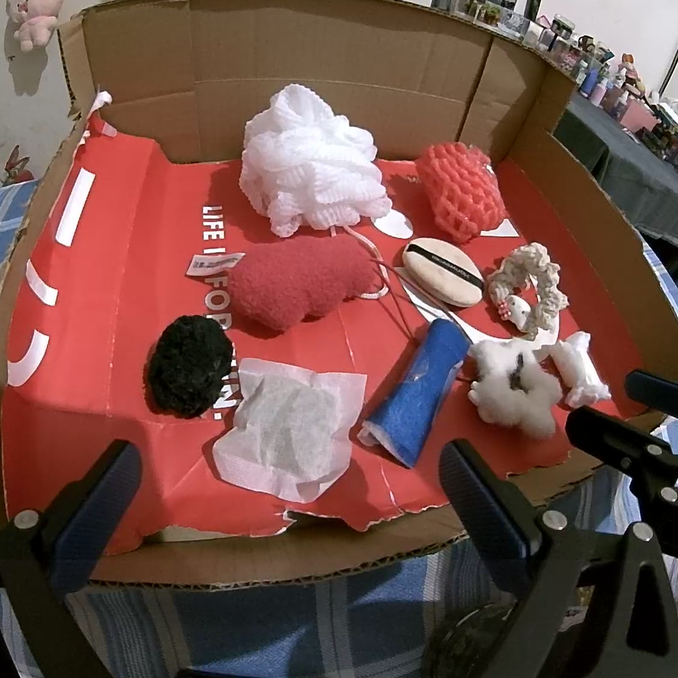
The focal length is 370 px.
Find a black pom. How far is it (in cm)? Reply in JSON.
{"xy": [187, 366], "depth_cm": 13.6}
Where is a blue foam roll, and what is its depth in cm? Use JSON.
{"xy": [420, 390], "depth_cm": 15.2}
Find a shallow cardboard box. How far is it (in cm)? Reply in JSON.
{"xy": [349, 558], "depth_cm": 10.4}
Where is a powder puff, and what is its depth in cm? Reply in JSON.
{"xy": [444, 279], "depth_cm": 19.3}
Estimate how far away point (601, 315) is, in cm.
19.7
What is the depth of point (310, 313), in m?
0.176
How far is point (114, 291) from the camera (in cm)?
16.4
